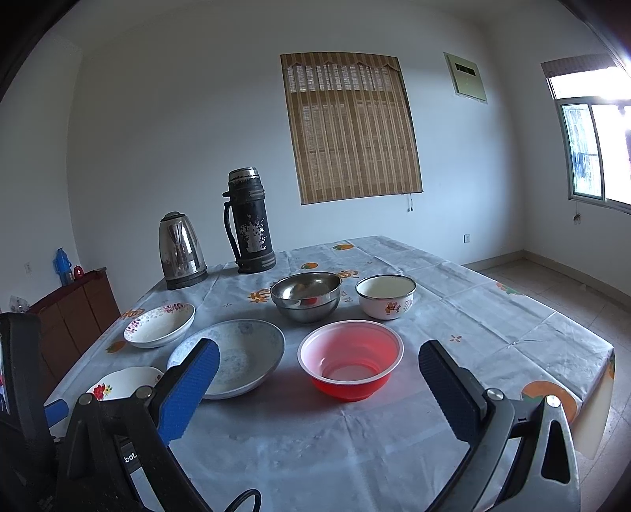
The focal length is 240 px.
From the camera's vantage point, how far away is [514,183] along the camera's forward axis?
227.9 cm

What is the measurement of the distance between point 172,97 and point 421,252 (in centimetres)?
244.6

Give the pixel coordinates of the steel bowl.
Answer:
[305, 295]

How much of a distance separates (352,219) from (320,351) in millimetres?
1941

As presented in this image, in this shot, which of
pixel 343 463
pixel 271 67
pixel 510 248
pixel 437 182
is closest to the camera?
pixel 343 463

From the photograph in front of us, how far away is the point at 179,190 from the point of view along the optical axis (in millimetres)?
1800

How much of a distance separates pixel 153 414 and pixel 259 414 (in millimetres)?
210

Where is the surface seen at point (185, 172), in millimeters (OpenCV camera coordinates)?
(-1161, -865, 1765)

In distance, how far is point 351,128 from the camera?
6.282 feet

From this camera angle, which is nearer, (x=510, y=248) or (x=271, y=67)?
(x=271, y=67)

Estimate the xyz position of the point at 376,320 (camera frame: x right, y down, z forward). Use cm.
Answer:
(10.0, 8.5, 39.9)

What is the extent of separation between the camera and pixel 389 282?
452mm

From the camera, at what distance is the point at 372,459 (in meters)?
0.16

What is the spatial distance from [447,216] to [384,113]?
1233 millimetres

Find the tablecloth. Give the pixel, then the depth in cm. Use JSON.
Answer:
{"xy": [492, 315], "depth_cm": 33.6}

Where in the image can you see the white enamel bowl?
[385,295]

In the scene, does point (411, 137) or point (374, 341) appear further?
point (411, 137)

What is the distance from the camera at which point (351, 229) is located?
2150 mm

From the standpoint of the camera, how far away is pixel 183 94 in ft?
5.04

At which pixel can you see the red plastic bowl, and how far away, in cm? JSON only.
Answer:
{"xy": [350, 364], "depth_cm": 29.9}

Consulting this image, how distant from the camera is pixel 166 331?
43.9cm
